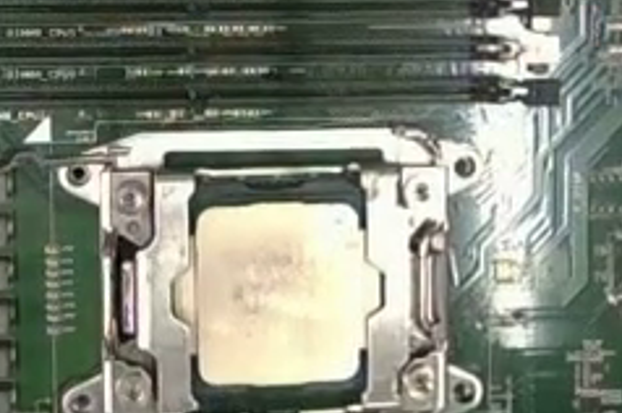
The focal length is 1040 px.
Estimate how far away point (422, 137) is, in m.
0.253
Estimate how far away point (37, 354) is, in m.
0.252
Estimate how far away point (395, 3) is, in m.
0.252
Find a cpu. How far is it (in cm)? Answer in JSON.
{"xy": [280, 294], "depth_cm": 24.6}
